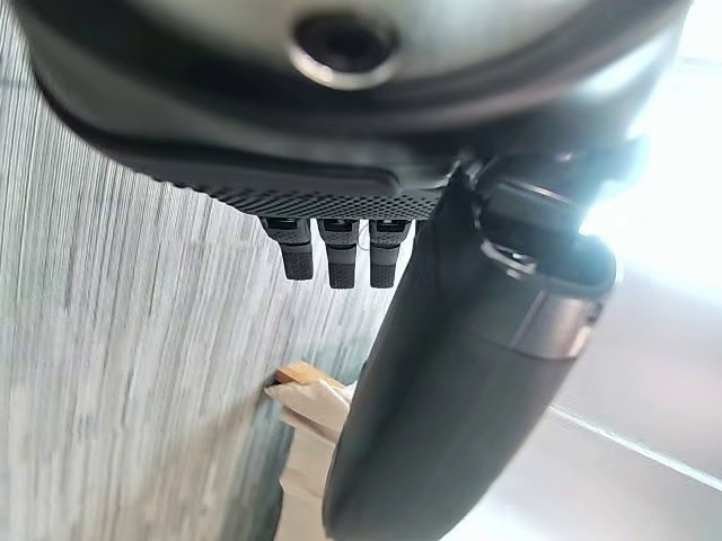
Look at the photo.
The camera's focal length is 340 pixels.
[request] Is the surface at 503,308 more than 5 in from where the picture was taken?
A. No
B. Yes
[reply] A.
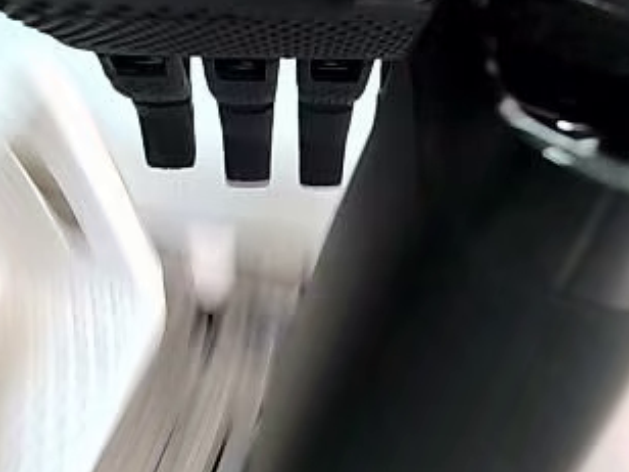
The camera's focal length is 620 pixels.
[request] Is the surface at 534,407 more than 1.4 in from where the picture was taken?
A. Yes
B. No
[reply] A.
